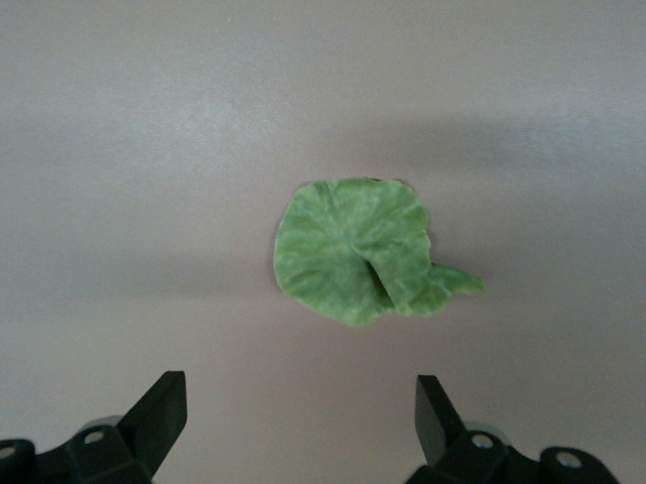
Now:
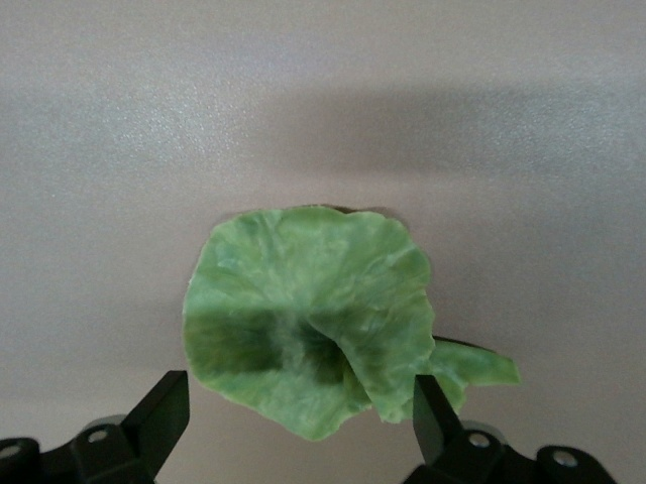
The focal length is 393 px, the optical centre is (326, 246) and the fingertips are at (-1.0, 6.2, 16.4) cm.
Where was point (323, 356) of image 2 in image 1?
[362, 272]
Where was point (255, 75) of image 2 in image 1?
[322, 101]
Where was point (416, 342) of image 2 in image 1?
[419, 262]
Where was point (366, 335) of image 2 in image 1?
[388, 257]
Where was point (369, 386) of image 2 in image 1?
[390, 290]
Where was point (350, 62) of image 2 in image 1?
[380, 93]
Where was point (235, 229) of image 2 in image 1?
[310, 191]
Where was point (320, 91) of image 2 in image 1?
[362, 112]
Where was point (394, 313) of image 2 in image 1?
[405, 243]
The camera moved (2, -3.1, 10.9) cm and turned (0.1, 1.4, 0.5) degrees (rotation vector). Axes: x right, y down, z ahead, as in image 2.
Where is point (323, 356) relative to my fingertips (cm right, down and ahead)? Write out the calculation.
Match in image 1: (362, 272)
Lens distortion: small
Corrected for the turn = (362, 272) rotated by (-0.1, -1.4, -0.5) degrees = (353, 272)
Shift in y = 272 - 356 = -84 px
Pixels from centre = 272 - 246 = 26 px
Depth = (focal length * move down - pixels from centre * move ahead) / shift = (393 * (-3.1) - 26 * 10.9) / (-84) = (-1218.3 - 283.4) / (-84) = -1501.7 / (-84) = 17.9 cm
Right of the camera = (x - centre x) * depth / focal length = (323 - 326) * 17.9 / 393 = -0.1 cm
Down from the camera = (y - centre y) * depth / focal length = (356 - 246) * 17.9 / 393 = 5.0 cm
From the fingertips = (right, down, depth) - fingertips = (-0.1, 5.0, 17.9) - (-1.0, 6.2, 16.4) = (0.9, -1.2, 1.5) cm
Between the fingers? no
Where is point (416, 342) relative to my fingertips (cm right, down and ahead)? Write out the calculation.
Match in image 1: (419, 262)
Lens distortion: small
Corrected for the turn = (419, 262) rotated by (-0.1, -1.4, -0.5) degrees = (409, 262)
Shift in y = 262 - 342 = -80 px
Pixels from centre = 262 - 246 = 16 px
Depth = (focal length * move down - pixels from centre * move ahead) / shift = (393 * (-3.1) - 16 * 10.9) / (-80) = (-1218.3 - 174.4) / (-80) = -1392.7 / (-80) = 17.4 cm
Right of the camera = (x - centre x) * depth / focal length = (416 - 326) * 17.4 / 393 = 4.0 cm
Down from the camera = (y - centre y) * depth / focal length = (342 - 246) * 17.4 / 393 = 4.3 cm
From the fingertips = (right, down, depth) - fingertips = (4.0, 4.3, 17.4) - (-1.0, 6.2, 16.4) = (5.0, -1.9, 1.0) cm
Between the fingers? no
